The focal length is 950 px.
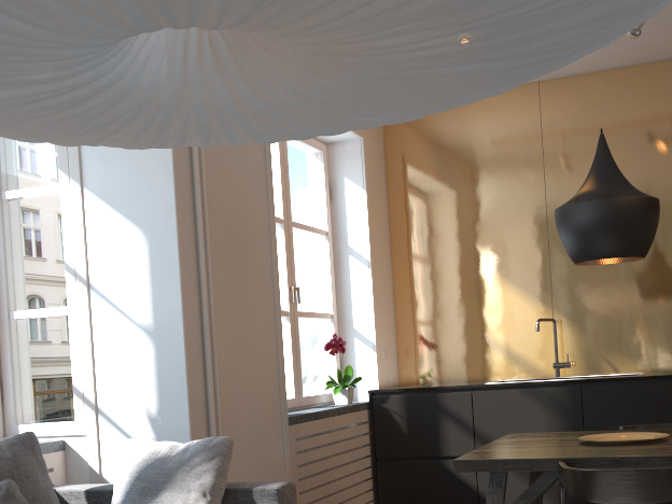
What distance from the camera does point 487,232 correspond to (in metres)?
6.35

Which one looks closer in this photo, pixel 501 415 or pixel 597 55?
pixel 501 415

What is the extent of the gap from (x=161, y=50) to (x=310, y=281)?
18346 millimetres

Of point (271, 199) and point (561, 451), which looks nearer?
point (561, 451)

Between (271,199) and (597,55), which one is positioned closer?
(271,199)

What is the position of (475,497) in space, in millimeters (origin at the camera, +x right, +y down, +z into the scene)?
(826, 1442, 5513)

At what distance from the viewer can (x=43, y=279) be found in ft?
159

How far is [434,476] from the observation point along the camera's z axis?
5.61m

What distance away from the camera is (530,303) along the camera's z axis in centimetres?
620

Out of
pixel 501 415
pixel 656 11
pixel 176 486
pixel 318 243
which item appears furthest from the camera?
pixel 318 243

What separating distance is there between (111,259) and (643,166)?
11.6ft

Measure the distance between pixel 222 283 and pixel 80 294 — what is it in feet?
2.02

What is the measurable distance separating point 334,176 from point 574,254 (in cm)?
262

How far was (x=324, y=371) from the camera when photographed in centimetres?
2417

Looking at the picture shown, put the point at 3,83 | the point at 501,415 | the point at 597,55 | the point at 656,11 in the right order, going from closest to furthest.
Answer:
the point at 3,83
the point at 656,11
the point at 501,415
the point at 597,55

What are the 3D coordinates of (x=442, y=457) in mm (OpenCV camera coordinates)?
(639, 1228, 5629)

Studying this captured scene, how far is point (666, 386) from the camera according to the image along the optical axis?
519 centimetres

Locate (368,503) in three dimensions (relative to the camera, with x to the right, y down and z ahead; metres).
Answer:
(0.20, 1.53, 5.70)

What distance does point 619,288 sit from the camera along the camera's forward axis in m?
6.01

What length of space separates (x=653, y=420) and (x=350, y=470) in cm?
171

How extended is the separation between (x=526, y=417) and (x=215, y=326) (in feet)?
7.31

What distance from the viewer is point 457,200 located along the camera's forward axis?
21.1 ft

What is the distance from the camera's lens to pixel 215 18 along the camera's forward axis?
1.07 meters
